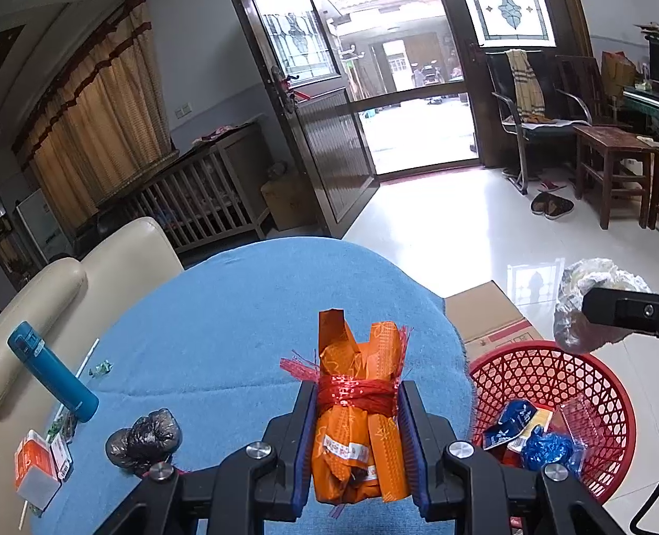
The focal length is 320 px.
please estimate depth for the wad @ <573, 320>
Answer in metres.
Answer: Roughly 0.129 m from the viewpoint.
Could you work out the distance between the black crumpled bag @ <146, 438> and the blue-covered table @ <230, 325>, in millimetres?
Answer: Close to 245 mm.
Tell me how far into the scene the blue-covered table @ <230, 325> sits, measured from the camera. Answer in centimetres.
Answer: Depth: 52.4 cm.
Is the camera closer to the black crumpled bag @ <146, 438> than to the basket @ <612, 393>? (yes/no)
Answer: no
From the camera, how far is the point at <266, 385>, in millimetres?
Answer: Its depth is about 382 mm.
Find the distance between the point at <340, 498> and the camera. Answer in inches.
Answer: The point at <340, 498> sits about 3.1 in away.
